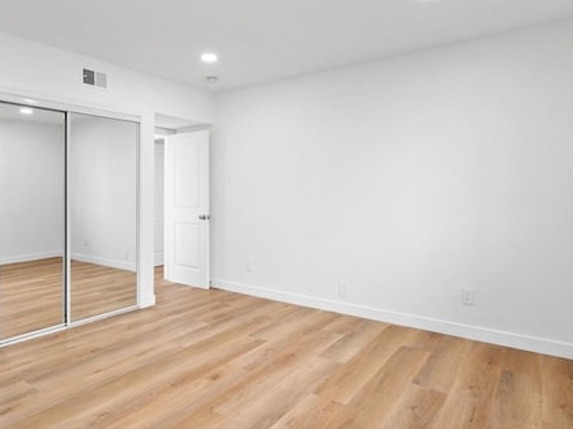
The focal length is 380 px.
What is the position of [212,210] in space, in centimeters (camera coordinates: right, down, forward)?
(-106, -6, 535)

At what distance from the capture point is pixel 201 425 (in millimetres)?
2202

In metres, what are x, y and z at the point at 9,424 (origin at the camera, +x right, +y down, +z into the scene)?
(-1.56, 1.18, 2.12)

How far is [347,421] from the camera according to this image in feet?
7.58

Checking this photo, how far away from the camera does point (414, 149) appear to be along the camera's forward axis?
3832 mm

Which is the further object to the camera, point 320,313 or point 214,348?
point 320,313

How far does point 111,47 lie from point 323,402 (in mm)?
3491

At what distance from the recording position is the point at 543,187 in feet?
10.8

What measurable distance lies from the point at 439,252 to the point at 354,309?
42.9 inches

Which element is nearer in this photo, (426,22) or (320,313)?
(426,22)

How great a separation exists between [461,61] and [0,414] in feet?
14.3

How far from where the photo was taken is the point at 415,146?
382 cm

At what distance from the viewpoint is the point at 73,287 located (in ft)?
12.3

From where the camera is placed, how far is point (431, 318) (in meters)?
3.81

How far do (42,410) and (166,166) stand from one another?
12.6ft

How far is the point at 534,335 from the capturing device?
338 centimetres

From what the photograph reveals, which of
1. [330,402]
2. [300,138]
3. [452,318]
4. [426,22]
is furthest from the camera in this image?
[300,138]

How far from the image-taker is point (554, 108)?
10.5 ft

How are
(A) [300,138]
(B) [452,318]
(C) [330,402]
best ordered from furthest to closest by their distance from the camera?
(A) [300,138]
(B) [452,318]
(C) [330,402]

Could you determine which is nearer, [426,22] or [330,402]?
[330,402]

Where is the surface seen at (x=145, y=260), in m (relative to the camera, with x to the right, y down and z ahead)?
(-1.62, 0.52, 4.33)

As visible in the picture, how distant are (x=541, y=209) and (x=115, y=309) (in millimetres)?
4147

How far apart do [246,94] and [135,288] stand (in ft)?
9.12
